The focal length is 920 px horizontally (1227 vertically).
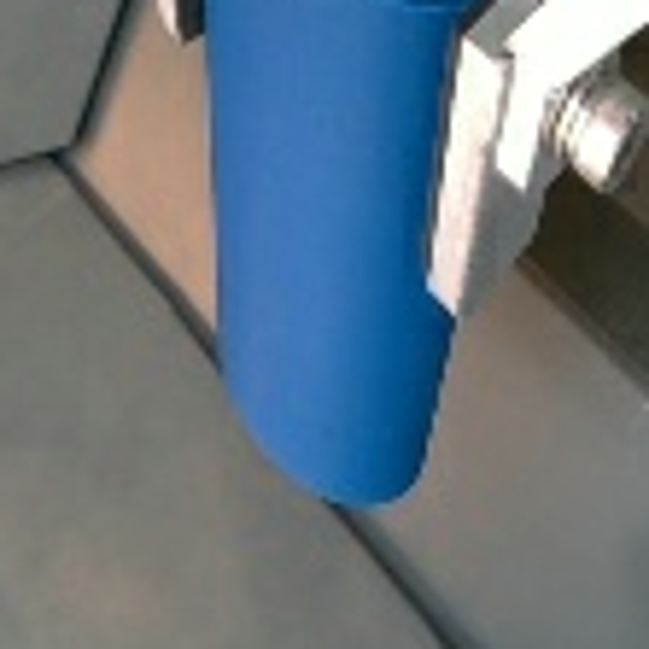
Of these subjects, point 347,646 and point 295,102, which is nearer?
point 295,102

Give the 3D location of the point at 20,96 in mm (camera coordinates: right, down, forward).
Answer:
(-154, -87, 455)

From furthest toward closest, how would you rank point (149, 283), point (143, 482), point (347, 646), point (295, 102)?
point (149, 283) > point (143, 482) > point (347, 646) > point (295, 102)

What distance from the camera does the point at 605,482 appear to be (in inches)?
13.62

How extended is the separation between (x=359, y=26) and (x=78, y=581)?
31.4cm

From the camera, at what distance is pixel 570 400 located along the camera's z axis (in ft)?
1.150

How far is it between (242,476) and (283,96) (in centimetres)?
28.9

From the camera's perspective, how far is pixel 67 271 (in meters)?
0.449

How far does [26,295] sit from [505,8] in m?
0.375

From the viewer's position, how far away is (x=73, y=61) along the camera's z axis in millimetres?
451

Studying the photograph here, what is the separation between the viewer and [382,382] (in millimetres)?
160

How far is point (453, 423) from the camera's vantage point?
14.79 inches

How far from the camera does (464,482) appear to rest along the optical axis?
375mm

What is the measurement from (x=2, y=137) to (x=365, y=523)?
237mm

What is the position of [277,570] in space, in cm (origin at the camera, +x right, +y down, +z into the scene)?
(-2.0, 7.8, 38.7)

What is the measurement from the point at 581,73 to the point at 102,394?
0.348 metres

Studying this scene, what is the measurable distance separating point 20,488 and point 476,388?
0.203 m

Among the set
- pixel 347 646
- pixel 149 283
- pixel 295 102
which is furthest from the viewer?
pixel 149 283

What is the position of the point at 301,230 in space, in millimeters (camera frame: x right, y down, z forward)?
(-4, -11, 142)

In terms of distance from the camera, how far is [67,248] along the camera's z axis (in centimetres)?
45.5

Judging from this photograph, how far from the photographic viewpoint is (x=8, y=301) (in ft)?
1.453

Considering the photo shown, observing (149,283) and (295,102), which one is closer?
(295,102)
